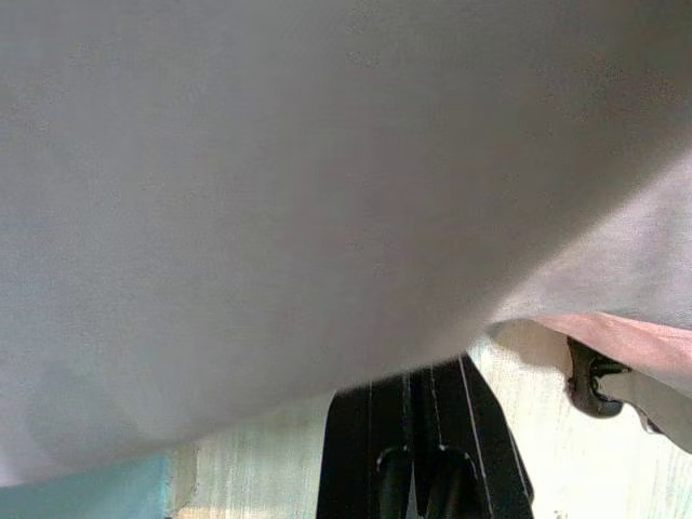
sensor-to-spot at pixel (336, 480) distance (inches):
2.5
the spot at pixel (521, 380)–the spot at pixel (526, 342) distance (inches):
2.0
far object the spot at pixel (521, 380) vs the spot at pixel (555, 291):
spot at pixel (521, 380)
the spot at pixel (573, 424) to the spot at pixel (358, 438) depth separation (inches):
20.5
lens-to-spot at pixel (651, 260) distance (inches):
2.7
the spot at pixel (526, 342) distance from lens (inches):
23.4
